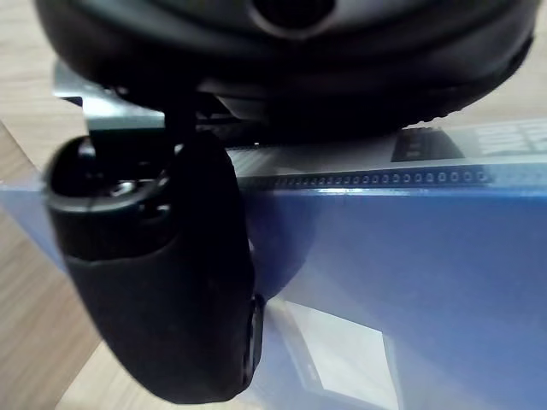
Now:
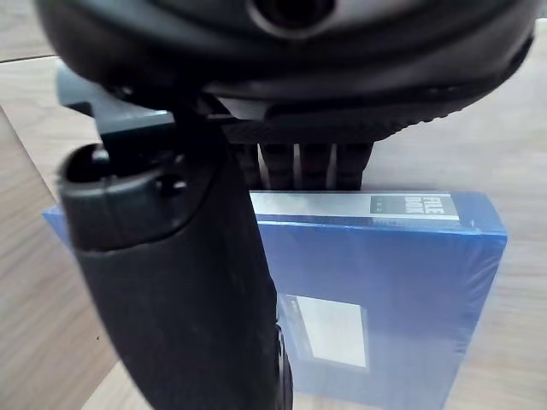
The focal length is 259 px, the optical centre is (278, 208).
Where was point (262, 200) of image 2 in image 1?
hidden
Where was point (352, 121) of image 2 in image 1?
on the gripper
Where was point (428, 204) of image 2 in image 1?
hidden
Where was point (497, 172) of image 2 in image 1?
hidden
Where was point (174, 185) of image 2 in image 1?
on the gripper
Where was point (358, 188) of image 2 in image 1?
hidden
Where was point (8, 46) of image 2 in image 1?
out of view
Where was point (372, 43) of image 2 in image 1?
on the gripper
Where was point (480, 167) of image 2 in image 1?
hidden
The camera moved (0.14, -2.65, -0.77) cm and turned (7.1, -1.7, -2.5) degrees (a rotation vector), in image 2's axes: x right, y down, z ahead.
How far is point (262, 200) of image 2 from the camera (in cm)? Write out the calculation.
In image 1: hidden, so can't triangulate
Depth ≈ 15.2 cm
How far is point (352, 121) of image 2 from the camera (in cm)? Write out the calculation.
In image 1: it moves with the camera, so can't triangulate
Depth ≈ 6.2 cm
